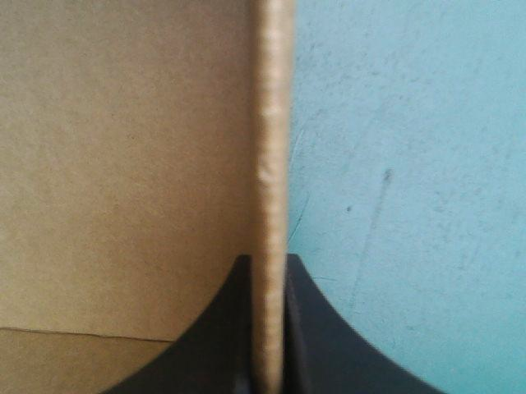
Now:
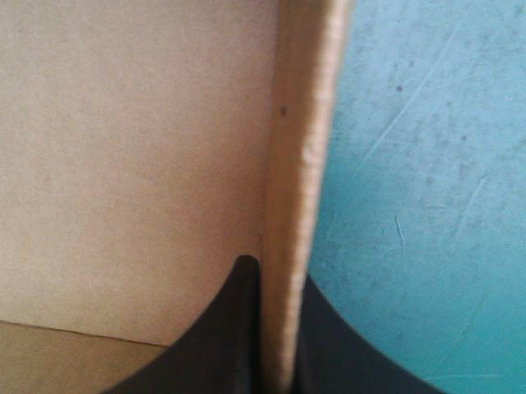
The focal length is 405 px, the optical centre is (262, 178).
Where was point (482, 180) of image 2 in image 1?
[301, 129]
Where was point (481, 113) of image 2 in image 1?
[297, 95]
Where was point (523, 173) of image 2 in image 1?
[320, 125]
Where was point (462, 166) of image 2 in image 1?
[290, 121]
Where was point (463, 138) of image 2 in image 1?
[290, 107]
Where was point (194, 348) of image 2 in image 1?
on the gripper
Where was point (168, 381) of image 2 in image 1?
on the gripper
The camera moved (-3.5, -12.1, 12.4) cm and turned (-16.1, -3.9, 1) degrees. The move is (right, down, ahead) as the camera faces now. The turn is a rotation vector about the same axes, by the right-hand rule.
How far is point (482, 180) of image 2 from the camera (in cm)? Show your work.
Match in image 1: (301, 129)
Lens distortion: small
Corrected for the turn = (301, 129) rotated by (16.1, 3.9, -1) degrees = (331, 4)
Disparity in y = 4 - 180 = -176 px
Pixels from centre = 4 - 178 = -174 px
Depth = (focal length × move down - pixels from centre × move ahead) / disparity = (405 × (-12.1) - (-174) × 12.4) / (-176) = (-4900.5 - (-2157.6)) / (-176) = -2742.9 / (-176) = 15.6 cm
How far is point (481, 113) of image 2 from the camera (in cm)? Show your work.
Match in image 1: (297, 95)
Lens distortion: small
Corrected for the turn = (297, 95) rotated by (16.1, 3.9, -1) degrees = (328, -37)
Disparity in x = 328 - 481 = -153 px
Pixels from centre = 328 - 262 = 66 px
Depth = (focal length × move right - pixels from centre × move ahead) / disparity = (405 × (-3.5) - 66 × 12.4) / (-153) = (-1417.5 - 818.4) / (-153) = -2235.9 / (-153) = 14.6 cm
